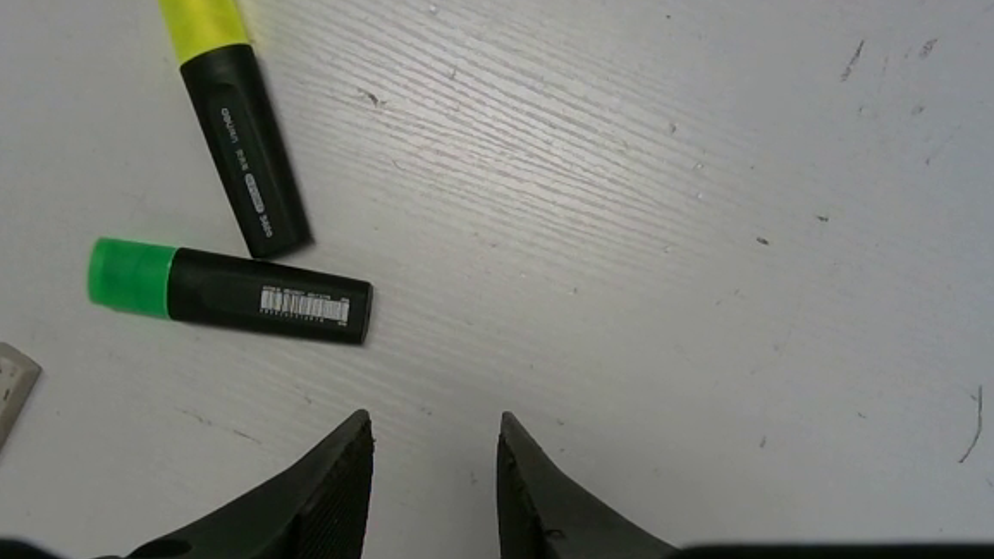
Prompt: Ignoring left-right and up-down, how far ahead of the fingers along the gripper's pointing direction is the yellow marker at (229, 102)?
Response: ~13.8 cm

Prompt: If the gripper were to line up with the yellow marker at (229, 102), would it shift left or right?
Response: Left

